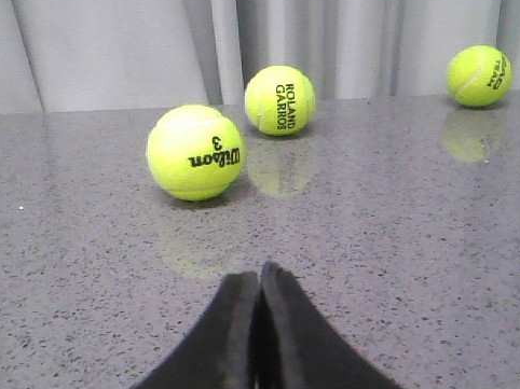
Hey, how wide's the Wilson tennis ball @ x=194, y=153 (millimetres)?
68 millimetres.
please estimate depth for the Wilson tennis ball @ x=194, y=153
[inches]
13.6 inches.
